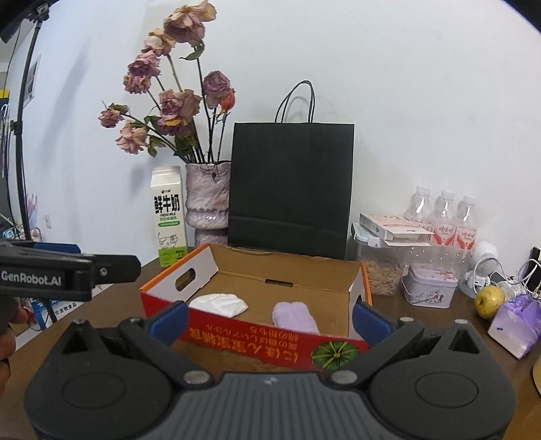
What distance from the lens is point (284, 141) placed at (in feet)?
1.492

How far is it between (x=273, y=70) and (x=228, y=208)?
14.05 inches

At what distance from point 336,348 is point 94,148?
104.9 centimetres

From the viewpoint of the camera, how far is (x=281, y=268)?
50.6 cm

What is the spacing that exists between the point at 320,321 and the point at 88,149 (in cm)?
104.3

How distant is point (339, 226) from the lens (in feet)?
1.497

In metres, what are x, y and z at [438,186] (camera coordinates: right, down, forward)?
(0.378, -0.131, 0.469)

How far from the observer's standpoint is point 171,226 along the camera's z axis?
0.542 metres

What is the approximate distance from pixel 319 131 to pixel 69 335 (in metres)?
0.458

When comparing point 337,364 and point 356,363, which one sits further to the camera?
point 337,364

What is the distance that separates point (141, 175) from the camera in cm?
72.0

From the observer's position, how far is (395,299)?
0.458 meters

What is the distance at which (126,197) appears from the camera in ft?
2.529

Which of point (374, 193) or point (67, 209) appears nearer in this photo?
point (374, 193)

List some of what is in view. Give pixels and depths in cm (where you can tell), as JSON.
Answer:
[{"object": "purple pack", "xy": [517, 323]}, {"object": "box", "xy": [250, 333], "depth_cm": 29.4}, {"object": "yellow-green fruit", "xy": [489, 301]}, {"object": "tin", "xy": [429, 286], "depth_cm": 41.5}]

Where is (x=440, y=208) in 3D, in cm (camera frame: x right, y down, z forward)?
(38.2, -8.0, 47.2)

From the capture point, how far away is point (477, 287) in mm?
435

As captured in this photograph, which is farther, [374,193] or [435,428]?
[374,193]
